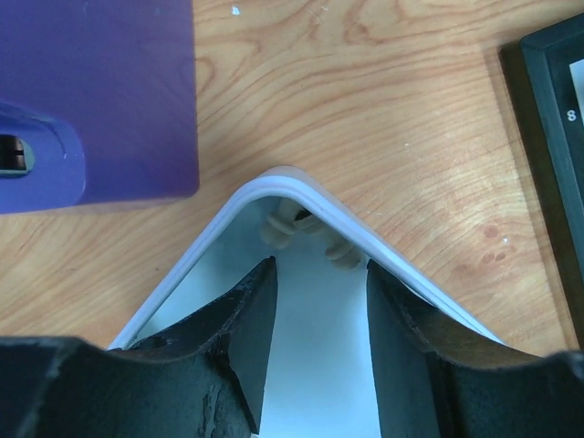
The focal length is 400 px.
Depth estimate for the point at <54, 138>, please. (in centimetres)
About 8.6 cm.
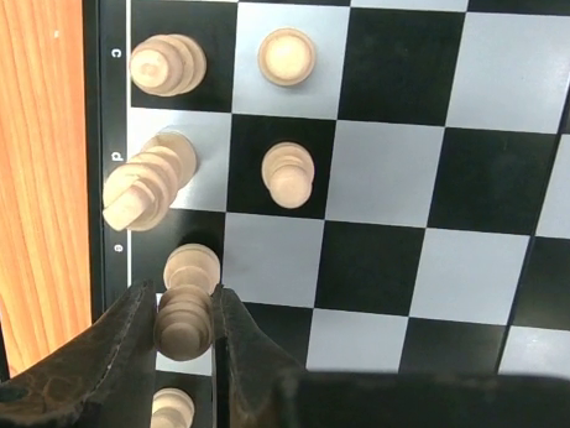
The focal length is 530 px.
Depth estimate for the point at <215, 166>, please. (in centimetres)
About 16.7 cm.
